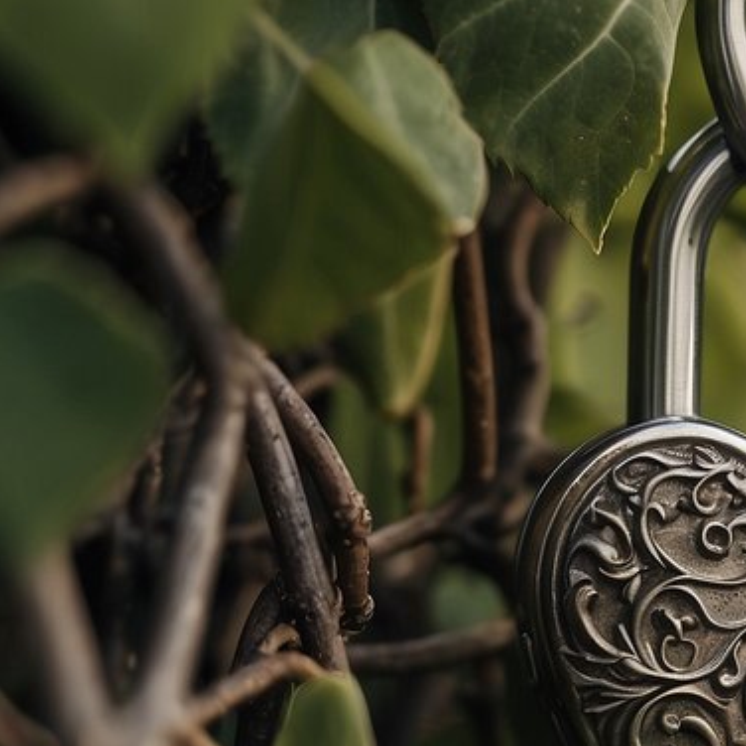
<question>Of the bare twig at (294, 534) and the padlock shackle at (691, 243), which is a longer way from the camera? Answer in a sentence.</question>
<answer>The padlock shackle sits farther back.</answer>
